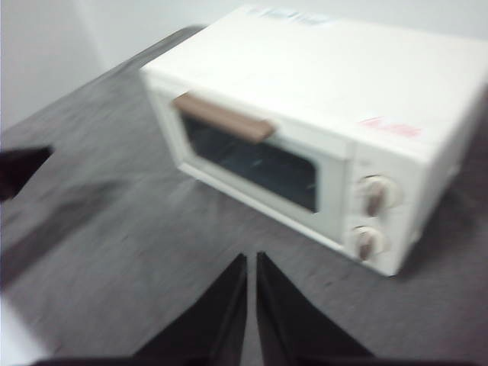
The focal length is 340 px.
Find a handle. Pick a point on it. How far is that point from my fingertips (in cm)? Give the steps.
Where the fingertips would meet: pixel (252, 264), depth ≈ 12.3 cm
Handle: pixel (253, 130), depth ≈ 34.5 cm
Ahead = object depth - fingertip depth = 34.5 - 12.3 = 22.2 cm
Right of the fingertips ≈ 0.2 cm
Down from the fingertips ≈ -8.2 cm
Distance = sqrt(ahead^2 + right^2 + down^2) = sqrt(22.2^2 + 0.2^2 + (-8.2)^2) = 23.7 cm
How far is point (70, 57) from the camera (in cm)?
140.7
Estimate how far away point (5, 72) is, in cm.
126.7
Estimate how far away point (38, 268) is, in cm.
49.4
